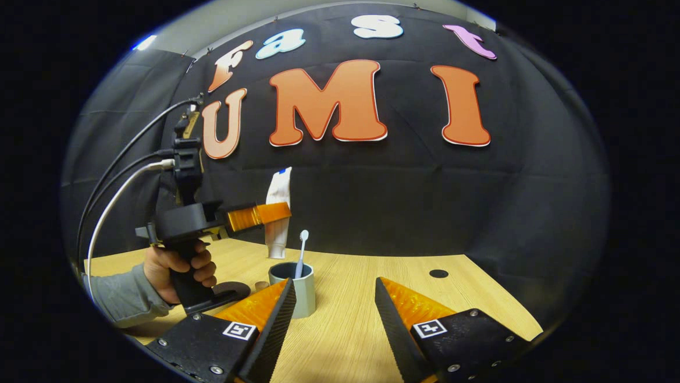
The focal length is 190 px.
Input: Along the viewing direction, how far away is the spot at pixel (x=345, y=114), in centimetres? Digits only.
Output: 48.4
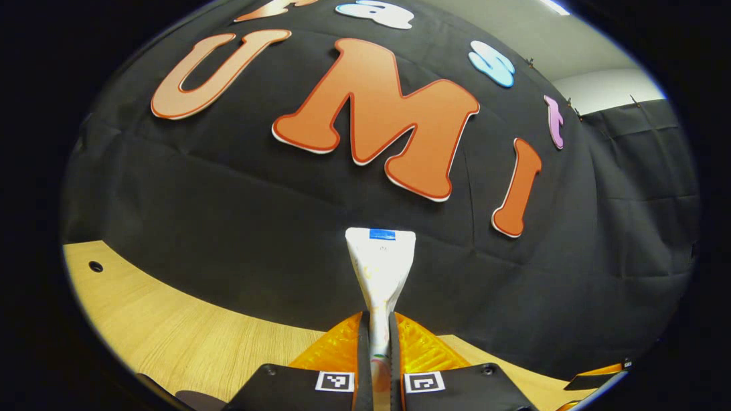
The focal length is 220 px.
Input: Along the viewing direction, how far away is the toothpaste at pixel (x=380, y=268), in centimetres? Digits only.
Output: 13.2
